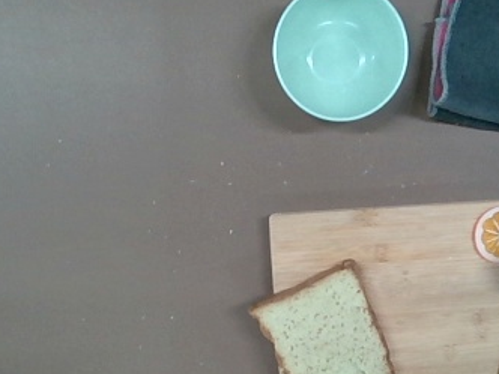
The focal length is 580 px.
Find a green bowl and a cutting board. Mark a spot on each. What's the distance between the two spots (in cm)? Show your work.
Green bowl: at (340, 47), depth ≈ 54.9 cm
Cutting board: at (436, 295), depth ≈ 59.8 cm
Difference across the image ≈ 25.9 cm
Depth difference = 59.8 - 54.9 = 4.9 cm
Straight-line distance = √(difference across the image² + depth difference²) = √(25.9² + 4.9²) = 26.4 cm
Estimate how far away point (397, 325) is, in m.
0.602
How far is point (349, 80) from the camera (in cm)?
55.4
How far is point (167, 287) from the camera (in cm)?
59.4
